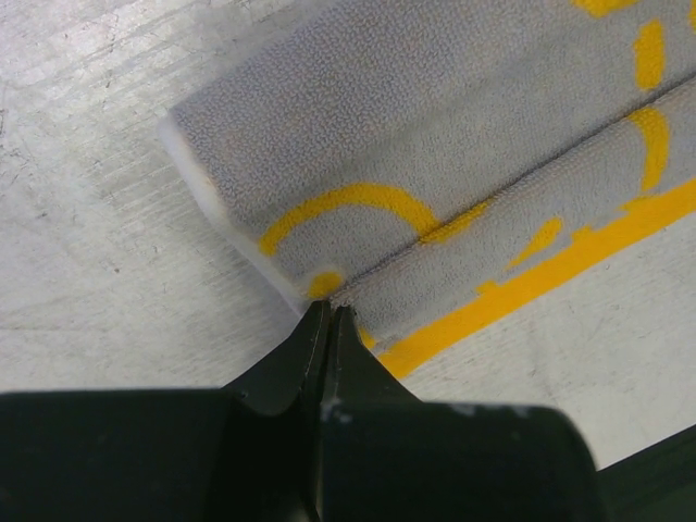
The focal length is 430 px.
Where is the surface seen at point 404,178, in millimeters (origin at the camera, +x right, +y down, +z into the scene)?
(18, -27, 132)

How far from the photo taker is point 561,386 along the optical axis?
21.6 cm

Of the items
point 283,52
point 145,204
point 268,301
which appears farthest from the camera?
point 268,301

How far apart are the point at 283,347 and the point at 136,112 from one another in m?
0.080

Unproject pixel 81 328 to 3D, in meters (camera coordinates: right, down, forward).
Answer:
(-0.092, 0.022, 0.148)

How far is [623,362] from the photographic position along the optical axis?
218 millimetres

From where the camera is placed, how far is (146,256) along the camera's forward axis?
141 millimetres

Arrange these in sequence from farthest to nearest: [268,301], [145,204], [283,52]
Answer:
[268,301] > [145,204] > [283,52]

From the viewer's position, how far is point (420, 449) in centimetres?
3.1

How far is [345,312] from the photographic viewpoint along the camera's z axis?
0.134 m

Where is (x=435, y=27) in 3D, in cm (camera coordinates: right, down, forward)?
(2.4, -6.4, 11.4)

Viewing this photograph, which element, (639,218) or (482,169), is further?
(639,218)

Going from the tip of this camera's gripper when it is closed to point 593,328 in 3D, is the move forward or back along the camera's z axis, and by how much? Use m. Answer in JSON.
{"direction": "forward", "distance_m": 0.053}

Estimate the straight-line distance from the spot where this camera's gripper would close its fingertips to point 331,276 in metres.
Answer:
0.015

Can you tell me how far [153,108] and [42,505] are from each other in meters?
0.118

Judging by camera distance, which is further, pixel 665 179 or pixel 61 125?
pixel 665 179

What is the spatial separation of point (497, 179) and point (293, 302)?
0.080 m

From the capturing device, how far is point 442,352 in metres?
0.188

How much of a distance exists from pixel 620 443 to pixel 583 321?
0.108m

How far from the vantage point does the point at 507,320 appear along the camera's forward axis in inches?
7.41

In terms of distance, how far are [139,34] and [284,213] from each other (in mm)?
61

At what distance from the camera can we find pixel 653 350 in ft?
0.718

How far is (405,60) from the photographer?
115mm

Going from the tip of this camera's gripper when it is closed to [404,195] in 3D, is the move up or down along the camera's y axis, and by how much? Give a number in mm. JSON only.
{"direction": "up", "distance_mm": 39}

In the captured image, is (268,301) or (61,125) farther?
(268,301)

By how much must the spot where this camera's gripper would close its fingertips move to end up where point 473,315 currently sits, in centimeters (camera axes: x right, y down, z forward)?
(5.6, 0.3, 2.3)

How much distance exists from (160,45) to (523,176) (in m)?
0.118
